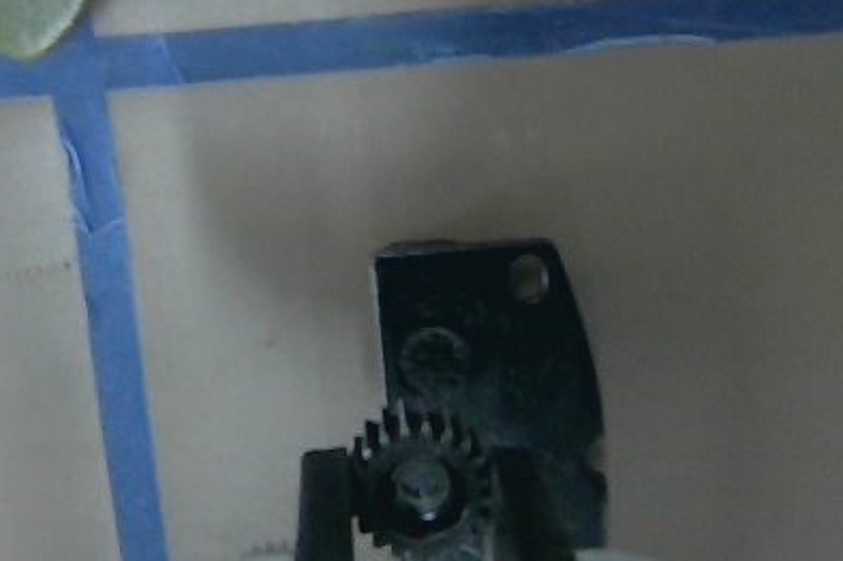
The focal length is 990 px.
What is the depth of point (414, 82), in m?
0.187
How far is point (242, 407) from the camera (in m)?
0.202
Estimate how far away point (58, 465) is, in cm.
20.6
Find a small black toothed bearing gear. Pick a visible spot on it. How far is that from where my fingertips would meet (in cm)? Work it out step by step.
Where the fingertips would meet: pixel (416, 512), depth ≈ 16.0 cm
Small black toothed bearing gear: pixel (422, 467), depth ≈ 14.8 cm
Forward = object depth − fingertip depth = 14.8 − 16.0 = -1.2 cm
Right of the fingertips ≈ 0.0 cm
Down from the fingertips ≈ -1.1 cm
Straight-line distance = √(forward² + right² + down²) = √((-1.2)² + 0.0² + (-1.1)²) = 1.6 cm
